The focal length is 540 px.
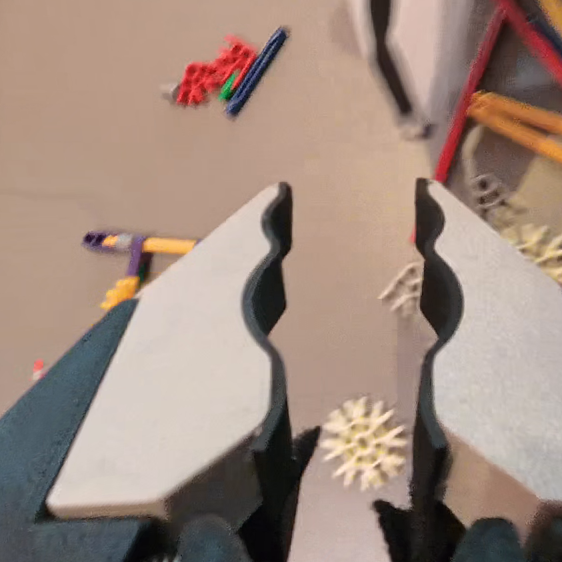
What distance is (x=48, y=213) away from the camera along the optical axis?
336 mm

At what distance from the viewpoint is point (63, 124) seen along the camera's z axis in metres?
0.338

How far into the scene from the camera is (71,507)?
0.068 m

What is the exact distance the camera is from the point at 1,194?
0.353 meters

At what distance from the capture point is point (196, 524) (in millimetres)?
64

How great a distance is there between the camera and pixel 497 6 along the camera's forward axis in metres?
0.232
